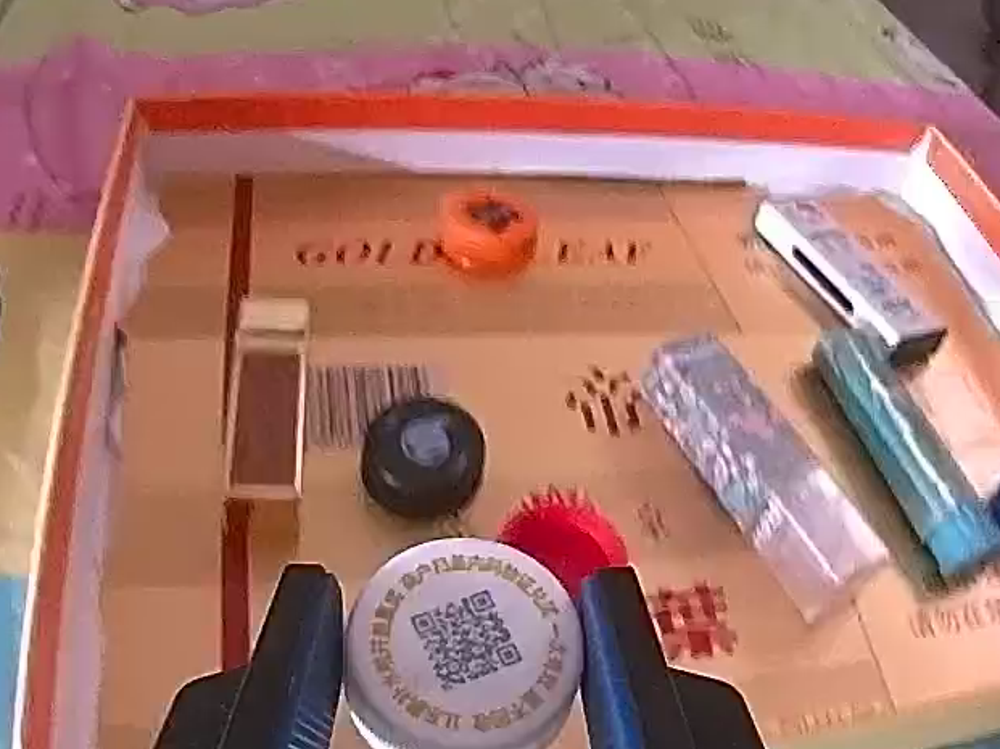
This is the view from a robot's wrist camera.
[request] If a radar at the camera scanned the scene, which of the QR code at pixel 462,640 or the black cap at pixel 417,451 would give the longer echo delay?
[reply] the black cap
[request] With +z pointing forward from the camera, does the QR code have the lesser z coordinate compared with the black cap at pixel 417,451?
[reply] yes
